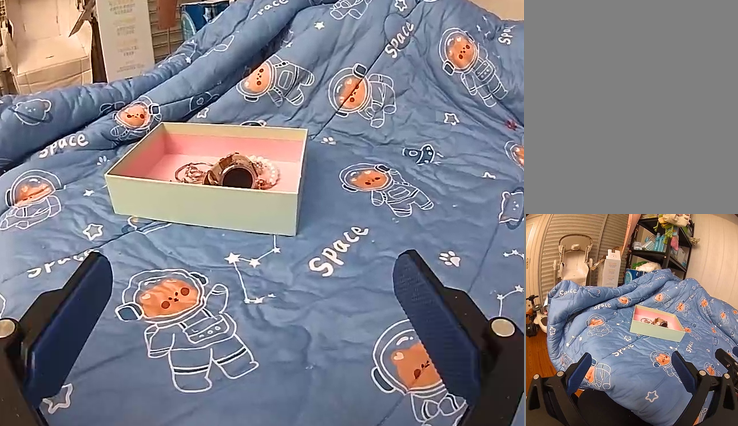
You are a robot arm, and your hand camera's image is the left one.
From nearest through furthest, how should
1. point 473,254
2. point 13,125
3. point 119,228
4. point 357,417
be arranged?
point 357,417, point 473,254, point 119,228, point 13,125

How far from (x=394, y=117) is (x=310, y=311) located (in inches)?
13.83

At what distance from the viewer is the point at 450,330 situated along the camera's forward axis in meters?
0.075

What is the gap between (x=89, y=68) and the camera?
1.173 m

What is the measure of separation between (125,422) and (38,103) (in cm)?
42.4

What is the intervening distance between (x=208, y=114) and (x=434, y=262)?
38.8 cm

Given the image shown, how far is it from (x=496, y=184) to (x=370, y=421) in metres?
0.329

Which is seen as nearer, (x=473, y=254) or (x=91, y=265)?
(x=91, y=265)

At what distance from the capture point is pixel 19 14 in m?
1.010

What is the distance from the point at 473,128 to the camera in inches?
18.07

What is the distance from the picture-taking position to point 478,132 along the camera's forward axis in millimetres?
453

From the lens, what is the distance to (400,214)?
1.142ft

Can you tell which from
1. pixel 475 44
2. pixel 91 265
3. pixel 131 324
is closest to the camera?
pixel 91 265

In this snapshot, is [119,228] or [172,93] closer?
[119,228]

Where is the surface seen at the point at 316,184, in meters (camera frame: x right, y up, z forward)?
(0.064, 0.033, 0.409)

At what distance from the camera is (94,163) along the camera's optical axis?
441mm

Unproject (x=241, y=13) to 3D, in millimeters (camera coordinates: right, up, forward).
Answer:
(-38, 369, 580)

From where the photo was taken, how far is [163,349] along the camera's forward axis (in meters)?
0.226

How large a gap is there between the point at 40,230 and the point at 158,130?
8.27 inches

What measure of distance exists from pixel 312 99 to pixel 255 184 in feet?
0.655

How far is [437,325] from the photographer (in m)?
0.082

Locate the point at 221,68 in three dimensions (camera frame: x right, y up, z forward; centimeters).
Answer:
(-6.3, 22.2, 50.9)

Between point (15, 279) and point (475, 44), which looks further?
point (475, 44)
